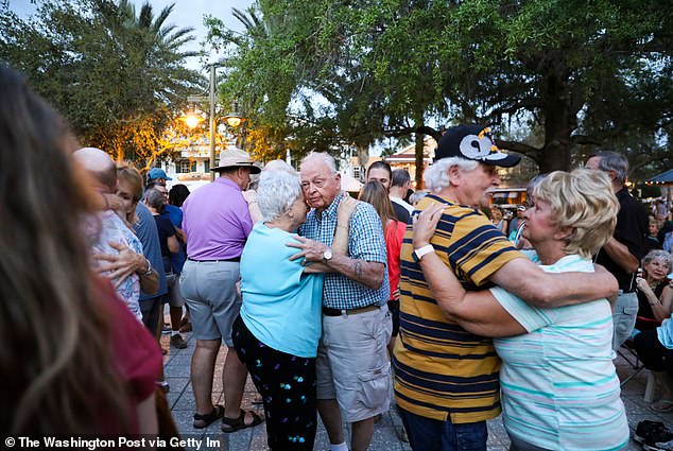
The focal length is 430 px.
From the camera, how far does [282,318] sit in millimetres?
2426

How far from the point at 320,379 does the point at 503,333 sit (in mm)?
1463

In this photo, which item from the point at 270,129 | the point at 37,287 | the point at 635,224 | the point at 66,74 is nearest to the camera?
the point at 37,287

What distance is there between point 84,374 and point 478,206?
1685mm

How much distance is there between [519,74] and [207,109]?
1415 centimetres

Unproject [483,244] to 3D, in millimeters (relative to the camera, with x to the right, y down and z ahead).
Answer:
(561, 73, 1631)

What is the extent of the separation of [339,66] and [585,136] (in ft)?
31.1

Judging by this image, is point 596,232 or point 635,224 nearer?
point 596,232

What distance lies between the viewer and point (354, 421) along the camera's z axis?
2607 mm

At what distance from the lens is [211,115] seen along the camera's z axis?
1130cm

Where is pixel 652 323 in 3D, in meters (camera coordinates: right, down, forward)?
(3.22, 1.00, 4.36)

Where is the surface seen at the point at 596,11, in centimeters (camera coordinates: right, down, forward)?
(405, -335, 668)

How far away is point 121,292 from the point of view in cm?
207

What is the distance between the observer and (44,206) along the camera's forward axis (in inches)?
28.2

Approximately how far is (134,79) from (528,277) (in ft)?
67.0

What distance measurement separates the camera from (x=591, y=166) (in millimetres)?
3566

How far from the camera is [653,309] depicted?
4320 mm

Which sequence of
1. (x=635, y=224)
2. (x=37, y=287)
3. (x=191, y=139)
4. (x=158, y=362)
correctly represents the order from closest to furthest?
(x=37, y=287) < (x=158, y=362) < (x=635, y=224) < (x=191, y=139)

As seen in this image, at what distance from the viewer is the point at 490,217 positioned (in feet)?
36.4

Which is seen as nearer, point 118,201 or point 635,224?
point 118,201

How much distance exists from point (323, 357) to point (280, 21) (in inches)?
358

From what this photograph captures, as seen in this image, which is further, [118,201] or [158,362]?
[118,201]

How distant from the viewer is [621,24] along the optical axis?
22.4 feet
